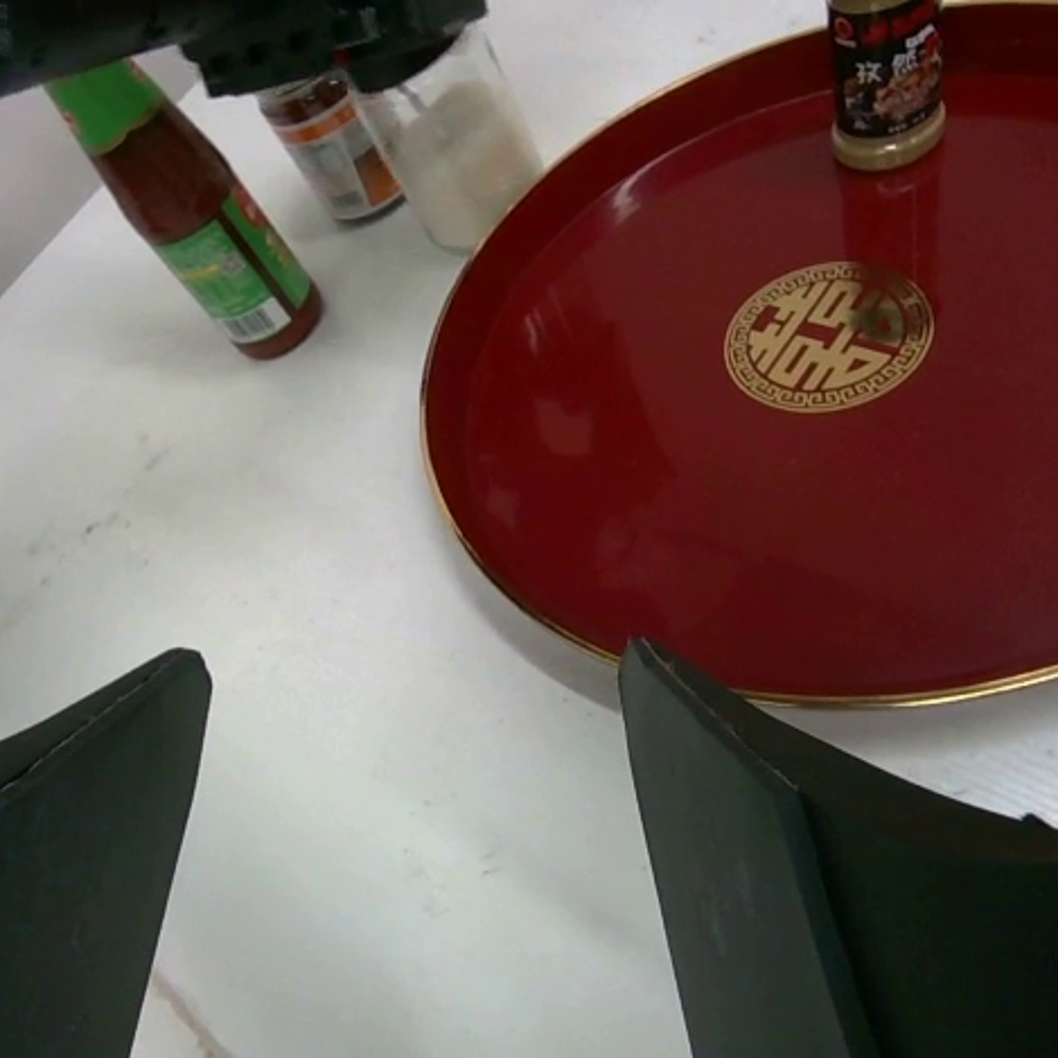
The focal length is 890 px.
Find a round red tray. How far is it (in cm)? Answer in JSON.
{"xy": [786, 416], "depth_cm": 30.9}
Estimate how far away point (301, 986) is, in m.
0.280
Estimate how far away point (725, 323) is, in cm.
34.1
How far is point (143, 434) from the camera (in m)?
0.475
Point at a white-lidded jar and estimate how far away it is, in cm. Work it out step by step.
Location: (450, 129)
Edge pixels: (422, 69), (495, 224)
Span in pixels = √((495 - 422)² + (224 - 69)²) = 171 px
Physical span ≈ 7.6 cm
Depth = focal length · physical span / span in pixels = 890 · 7.6 / 171 = 39.6 cm
